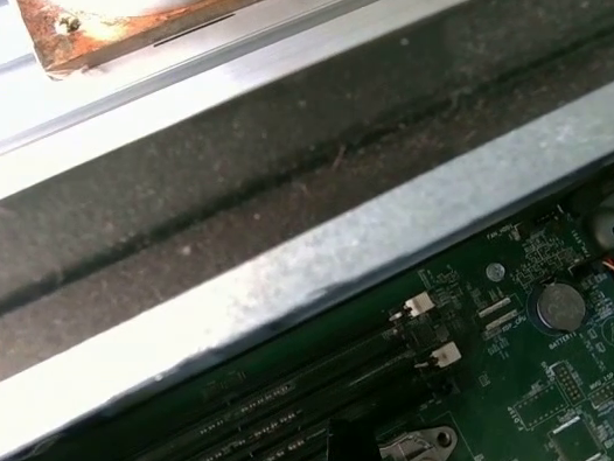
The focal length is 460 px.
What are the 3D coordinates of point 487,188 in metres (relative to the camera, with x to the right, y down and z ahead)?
(0.016, -0.004, 0.039)

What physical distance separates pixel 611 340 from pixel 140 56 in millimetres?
251

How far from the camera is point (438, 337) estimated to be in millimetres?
179

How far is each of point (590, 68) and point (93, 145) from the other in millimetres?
222

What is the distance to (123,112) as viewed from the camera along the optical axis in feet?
0.749

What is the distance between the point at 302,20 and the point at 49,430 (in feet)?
0.795

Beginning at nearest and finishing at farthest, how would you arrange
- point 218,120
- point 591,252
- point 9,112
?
1. point 218,120
2. point 591,252
3. point 9,112

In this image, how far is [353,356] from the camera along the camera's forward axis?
17.6 centimetres

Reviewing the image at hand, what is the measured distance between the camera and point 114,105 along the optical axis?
22.9 centimetres

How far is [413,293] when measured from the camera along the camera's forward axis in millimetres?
185

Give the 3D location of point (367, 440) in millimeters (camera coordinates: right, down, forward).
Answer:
(17, 59, 125)

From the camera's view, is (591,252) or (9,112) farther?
(9,112)

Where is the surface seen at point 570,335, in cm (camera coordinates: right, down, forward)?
(10.7, 4.3, 18.1)

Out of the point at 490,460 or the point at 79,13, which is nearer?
the point at 490,460

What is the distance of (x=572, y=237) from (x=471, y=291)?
2.03 inches

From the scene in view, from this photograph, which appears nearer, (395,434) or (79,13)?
(395,434)

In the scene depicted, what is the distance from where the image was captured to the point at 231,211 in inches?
1.51

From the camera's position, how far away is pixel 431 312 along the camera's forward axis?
18.3cm

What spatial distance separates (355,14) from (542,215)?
0.455ft

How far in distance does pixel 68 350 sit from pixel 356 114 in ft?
0.097

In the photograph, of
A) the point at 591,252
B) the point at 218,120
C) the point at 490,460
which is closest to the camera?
the point at 218,120

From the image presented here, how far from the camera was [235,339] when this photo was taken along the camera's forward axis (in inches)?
1.42

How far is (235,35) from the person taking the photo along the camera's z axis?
0.240 meters
